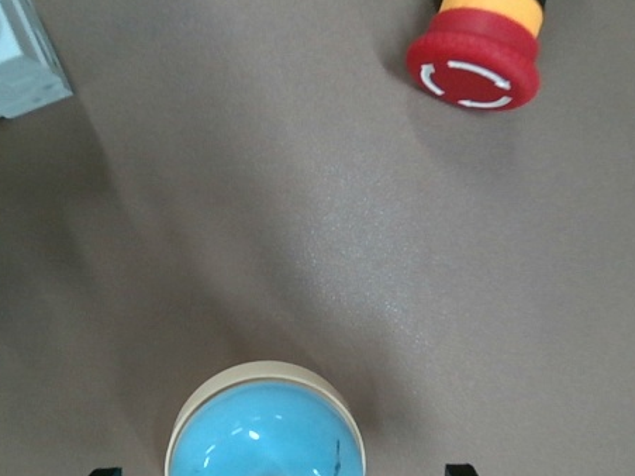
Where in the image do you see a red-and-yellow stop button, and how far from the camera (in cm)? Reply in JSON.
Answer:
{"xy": [480, 59], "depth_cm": 14.5}

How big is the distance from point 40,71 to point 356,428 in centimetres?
13.5

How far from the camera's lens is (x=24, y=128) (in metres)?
0.164

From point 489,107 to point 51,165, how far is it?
13.4 centimetres

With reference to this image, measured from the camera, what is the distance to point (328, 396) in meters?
0.168

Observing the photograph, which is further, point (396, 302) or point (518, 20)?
point (396, 302)

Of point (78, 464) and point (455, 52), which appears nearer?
point (455, 52)

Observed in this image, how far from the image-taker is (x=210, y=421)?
0.151m

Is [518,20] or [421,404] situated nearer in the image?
[518,20]

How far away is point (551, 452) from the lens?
7.47 inches

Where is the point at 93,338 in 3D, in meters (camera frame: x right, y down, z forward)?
(-0.071, 0.032, 0.170)

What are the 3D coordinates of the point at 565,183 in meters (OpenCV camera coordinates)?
(0.084, -0.018, 0.184)

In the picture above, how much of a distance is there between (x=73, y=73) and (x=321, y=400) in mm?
122

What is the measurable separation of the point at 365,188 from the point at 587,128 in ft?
0.257

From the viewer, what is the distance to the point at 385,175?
0.582 ft

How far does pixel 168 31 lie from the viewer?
0.548 feet

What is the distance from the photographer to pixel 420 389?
0.183 m

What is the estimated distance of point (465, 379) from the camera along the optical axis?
18.5cm
